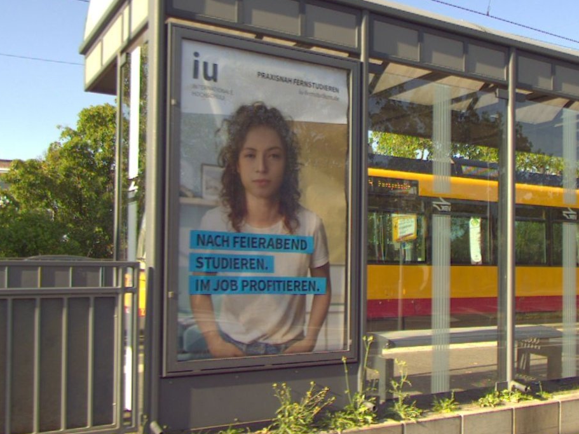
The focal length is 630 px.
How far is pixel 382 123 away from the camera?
653 cm

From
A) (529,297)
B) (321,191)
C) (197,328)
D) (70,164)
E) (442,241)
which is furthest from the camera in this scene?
(70,164)

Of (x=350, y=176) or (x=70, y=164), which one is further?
(x=70, y=164)

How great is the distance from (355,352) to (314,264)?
2.06ft

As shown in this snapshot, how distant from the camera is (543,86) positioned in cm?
503

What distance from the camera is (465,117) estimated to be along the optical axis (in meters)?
7.08

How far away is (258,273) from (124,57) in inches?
58.2

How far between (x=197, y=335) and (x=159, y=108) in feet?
3.95

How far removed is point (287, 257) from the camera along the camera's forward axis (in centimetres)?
379

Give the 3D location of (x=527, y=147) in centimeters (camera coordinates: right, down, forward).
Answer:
(287, -80, 770)

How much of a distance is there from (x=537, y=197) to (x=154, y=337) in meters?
12.7

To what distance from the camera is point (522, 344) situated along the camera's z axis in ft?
18.3

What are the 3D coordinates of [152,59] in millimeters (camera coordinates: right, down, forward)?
(-733, -807, 3368)

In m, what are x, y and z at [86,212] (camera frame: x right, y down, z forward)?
(-11.68, -0.23, 35.70)

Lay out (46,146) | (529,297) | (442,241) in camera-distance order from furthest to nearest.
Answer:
(46,146) → (529,297) → (442,241)

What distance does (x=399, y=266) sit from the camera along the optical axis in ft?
39.7

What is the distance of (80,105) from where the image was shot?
33.0m

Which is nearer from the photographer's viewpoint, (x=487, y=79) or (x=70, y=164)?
(x=487, y=79)

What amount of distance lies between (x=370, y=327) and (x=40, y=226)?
26.5 metres

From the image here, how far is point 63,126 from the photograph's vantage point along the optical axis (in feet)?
115

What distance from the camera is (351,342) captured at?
12.9 feet

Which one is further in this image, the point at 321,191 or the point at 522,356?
the point at 522,356

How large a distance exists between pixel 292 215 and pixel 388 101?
3000mm
